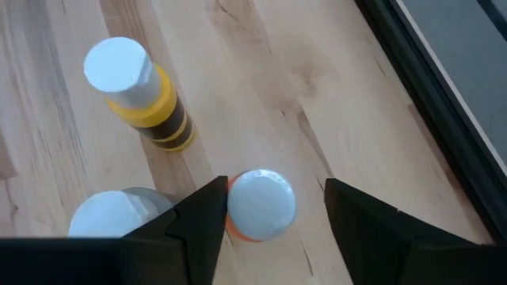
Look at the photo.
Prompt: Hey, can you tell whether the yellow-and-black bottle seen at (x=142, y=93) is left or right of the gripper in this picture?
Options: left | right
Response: left

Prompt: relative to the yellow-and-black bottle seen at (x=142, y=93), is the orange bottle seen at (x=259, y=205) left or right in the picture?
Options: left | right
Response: right

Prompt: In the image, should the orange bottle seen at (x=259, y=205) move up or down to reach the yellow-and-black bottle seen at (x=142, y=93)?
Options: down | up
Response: up

